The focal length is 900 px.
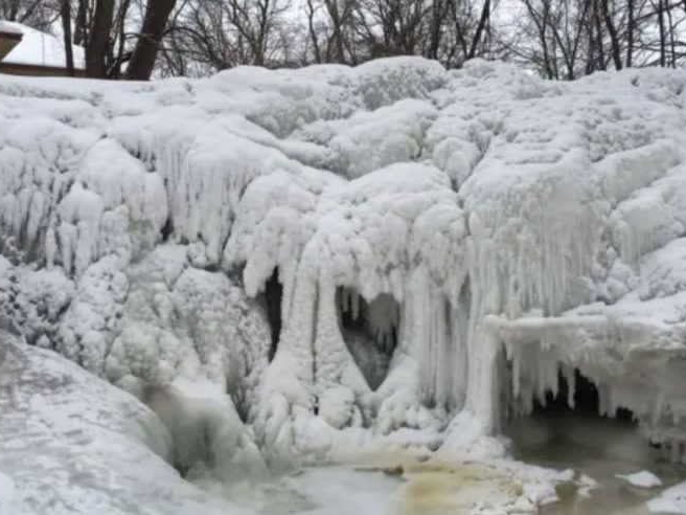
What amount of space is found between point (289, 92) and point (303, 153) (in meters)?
0.88

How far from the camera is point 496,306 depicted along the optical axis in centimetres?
662

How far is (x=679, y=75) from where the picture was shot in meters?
8.73

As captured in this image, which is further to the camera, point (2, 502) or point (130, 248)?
point (130, 248)

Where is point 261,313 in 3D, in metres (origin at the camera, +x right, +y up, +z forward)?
(-0.64, -0.44, 7.11)

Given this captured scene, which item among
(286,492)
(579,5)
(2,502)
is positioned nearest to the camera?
(2,502)

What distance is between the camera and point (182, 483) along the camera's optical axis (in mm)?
5183

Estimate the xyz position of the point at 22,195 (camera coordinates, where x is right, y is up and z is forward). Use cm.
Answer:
(-251, 49, 702)

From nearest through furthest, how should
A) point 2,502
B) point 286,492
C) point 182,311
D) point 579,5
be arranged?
point 2,502
point 286,492
point 182,311
point 579,5

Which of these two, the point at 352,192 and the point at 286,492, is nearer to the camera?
the point at 286,492

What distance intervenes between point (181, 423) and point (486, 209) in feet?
9.01

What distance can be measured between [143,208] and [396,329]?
7.43 ft

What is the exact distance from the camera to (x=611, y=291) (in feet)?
21.4

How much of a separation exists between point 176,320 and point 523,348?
8.51 ft

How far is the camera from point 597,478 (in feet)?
20.0

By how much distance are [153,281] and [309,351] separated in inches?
51.3

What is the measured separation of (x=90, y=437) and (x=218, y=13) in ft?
63.2

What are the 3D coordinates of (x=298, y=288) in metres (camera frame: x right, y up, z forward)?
(-0.34, -0.24, 6.93)

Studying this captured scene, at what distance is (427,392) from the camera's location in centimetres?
688

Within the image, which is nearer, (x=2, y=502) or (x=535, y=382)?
(x=2, y=502)

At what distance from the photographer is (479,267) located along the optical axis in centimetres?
676

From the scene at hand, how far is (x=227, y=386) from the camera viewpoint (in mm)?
6684

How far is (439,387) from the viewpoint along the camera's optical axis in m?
6.88
